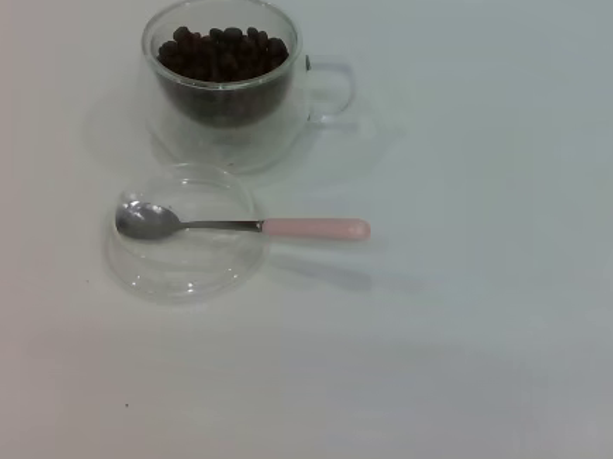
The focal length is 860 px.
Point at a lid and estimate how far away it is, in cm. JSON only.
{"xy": [182, 268], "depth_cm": 45.4}
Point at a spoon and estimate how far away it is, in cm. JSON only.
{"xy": [141, 220], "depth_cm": 47.2}
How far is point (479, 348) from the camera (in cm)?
44.1
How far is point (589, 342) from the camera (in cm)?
45.0
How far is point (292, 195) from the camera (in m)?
0.50
